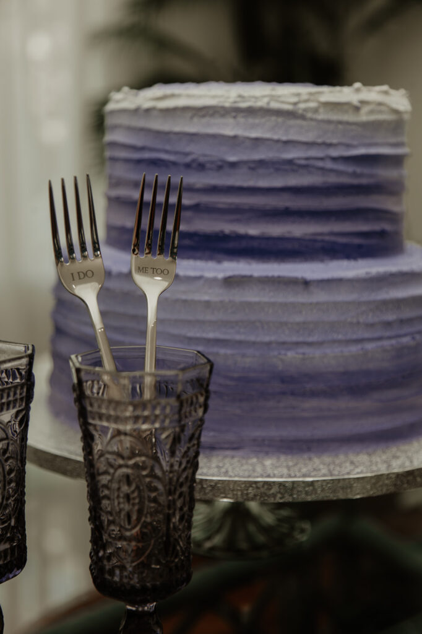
Q: What is the depth value of the fork handle at (150, 346)? Round it. Reply in plain English.
A: Around 60 cm.
Q: Along the viewing direction, how far away is the glass rim at (140, 372)? Round it. Reply in plain English.
A: About 54 cm.
Q: Camera distance of the silver fork at (153, 265)? Round it. Reply in plain English.
A: Looks like 67 cm.
Q: Which one is more distant from the lens: the fork tine at (54, 227) or the cake top tier at (265, 168)? Reply in plain English.
A: The cake top tier is more distant.
